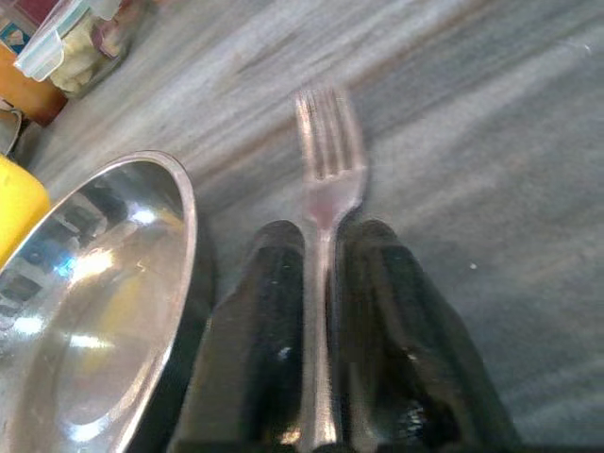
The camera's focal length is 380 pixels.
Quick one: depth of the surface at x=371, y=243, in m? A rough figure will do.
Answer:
0.09
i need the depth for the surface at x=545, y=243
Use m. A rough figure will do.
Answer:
0.08
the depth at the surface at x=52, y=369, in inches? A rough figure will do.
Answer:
6
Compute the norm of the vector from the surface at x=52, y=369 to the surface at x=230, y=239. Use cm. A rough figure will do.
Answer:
10
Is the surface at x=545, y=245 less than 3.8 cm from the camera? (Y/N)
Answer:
N
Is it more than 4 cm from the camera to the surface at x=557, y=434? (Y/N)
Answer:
Y
